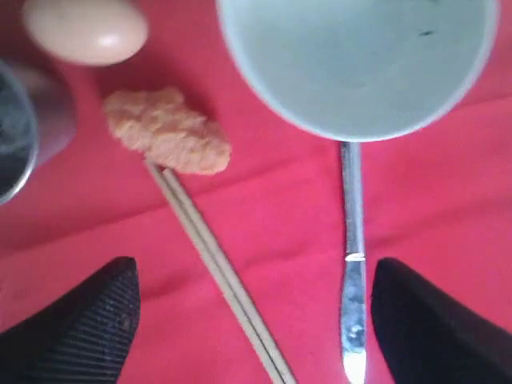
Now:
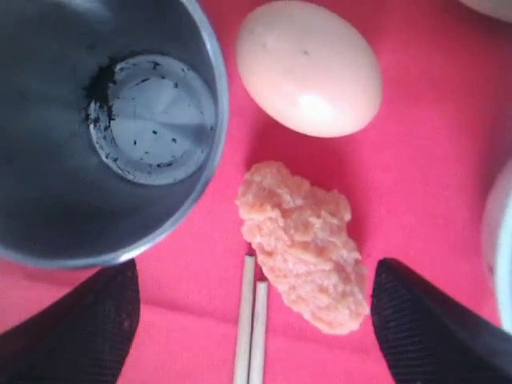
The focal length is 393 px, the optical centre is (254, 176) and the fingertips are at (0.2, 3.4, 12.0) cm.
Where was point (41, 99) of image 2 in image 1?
out of view
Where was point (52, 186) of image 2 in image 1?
out of view
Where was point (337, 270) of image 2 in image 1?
[191, 133]
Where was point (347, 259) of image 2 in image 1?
[195, 123]
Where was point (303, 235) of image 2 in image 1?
[155, 124]
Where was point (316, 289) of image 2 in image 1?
[188, 152]
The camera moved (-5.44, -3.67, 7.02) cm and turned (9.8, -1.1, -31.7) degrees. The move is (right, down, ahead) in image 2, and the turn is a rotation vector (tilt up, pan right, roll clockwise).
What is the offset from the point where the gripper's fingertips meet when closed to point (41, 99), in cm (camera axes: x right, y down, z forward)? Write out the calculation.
Match in image 1: out of view, so can't triangulate
Depth ≈ 13.9 cm
Right of the camera = (x - centre x) * depth / focal length = (41 - 254) * 13.9 / 393 = -7.5 cm
Down from the camera = (y - centre y) * depth / focal length = (99 - 176) * 13.9 / 393 = -2.7 cm
From the fingertips = (right, down, depth) - fingertips = (-7.5, -2.7, 13.9) - (0.2, 3.4, 12.0) = (-7.7, -6.1, 1.9) cm
Would the fingertips close on that exact spot? no
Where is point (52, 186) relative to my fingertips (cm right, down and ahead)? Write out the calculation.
Match in image 1: out of view, so can't triangulate
Depth ≈ 12.7 cm
Right of the camera = (x - centre x) * depth / focal length = (52 - 254) * 12.7 / 393 = -6.5 cm
Down from the camera = (y - centre y) * depth / focal length = (186 - 176) * 12.7 / 393 = 0.3 cm
From the fingertips = (right, down, depth) - fingertips = (-6.5, 0.3, 12.7) - (0.2, 3.4, 12.0) = (-6.7, -3.1, 0.7) cm
Would the fingertips close on that exact spot? no
